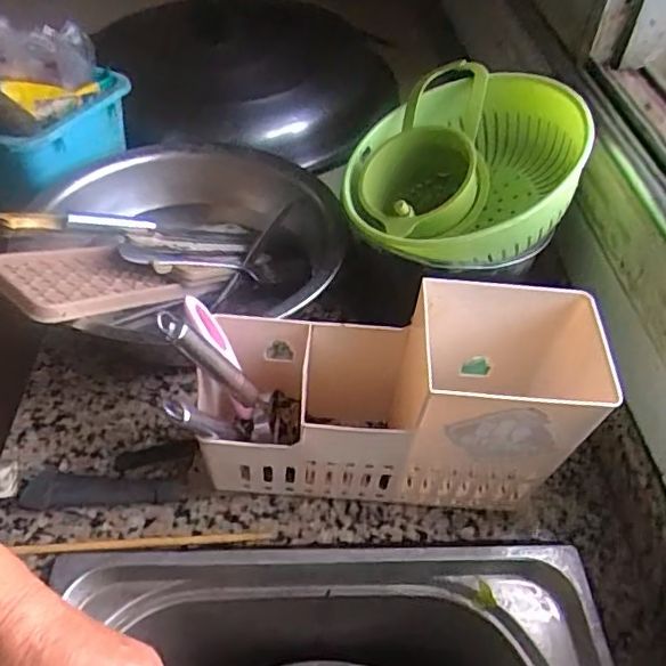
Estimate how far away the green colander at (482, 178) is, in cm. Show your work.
Endpoints: (346, 164), (586, 164)
Real size ≈ 24.6 cm
Size in the image = 586 - 346 = 240 px
Focal length ≈ 640 px
Depth = focal length · real size / size in the image = 640 · 24.6 / 240 = 65.6 cm
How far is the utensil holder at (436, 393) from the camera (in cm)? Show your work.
Endpoints: (241, 369), (623, 393)
Real size ≈ 30.4 cm
Size in the image = √((623 - 241)² + (393 - 369)²) = 383 px
Depth = focal length · real size / size in the image = 640 · 30.4 / 383 = 50.8 cm
